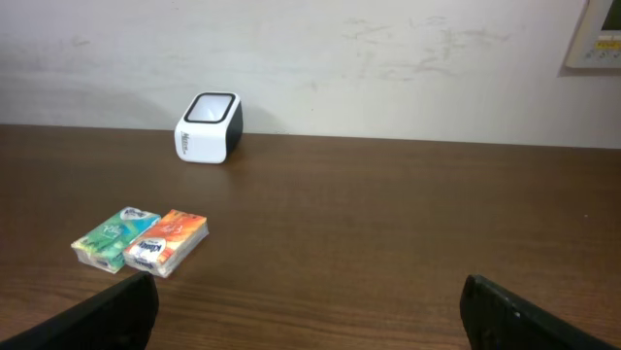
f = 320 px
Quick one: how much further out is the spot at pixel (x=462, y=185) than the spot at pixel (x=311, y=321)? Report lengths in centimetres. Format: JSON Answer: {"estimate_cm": 19.4}
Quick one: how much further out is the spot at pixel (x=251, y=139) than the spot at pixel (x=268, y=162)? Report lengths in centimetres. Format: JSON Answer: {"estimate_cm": 9.0}
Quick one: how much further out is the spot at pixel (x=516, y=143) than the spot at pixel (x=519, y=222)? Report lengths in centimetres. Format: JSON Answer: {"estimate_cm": 20.5}
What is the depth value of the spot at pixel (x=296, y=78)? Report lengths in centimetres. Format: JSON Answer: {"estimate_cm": 58.7}
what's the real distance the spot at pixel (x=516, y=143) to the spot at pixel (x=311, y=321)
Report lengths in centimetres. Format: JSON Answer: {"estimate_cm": 54.0}
